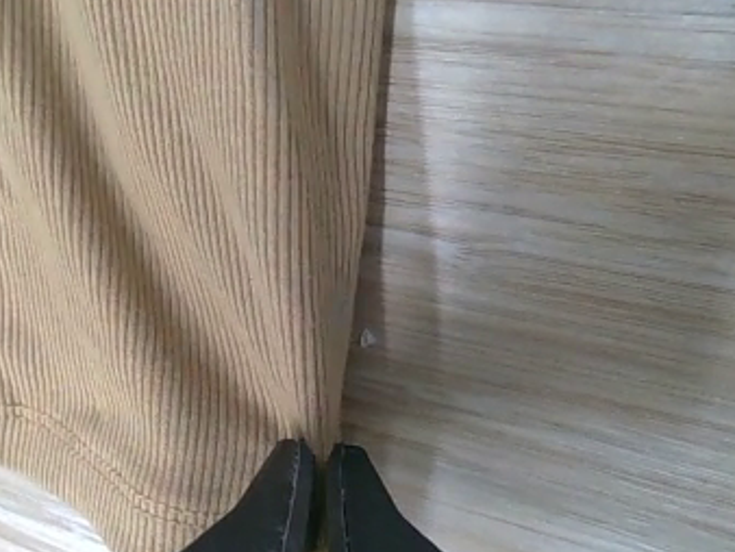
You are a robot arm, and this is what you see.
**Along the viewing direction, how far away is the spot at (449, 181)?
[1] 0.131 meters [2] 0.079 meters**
1

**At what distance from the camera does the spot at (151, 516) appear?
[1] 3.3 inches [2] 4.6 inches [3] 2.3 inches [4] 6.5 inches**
4

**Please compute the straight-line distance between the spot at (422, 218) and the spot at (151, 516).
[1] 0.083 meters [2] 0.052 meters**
1

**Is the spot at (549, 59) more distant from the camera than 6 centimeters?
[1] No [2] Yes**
2

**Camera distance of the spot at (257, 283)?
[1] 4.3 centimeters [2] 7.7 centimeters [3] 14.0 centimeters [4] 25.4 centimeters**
3

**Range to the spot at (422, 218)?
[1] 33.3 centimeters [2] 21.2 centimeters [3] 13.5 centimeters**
3

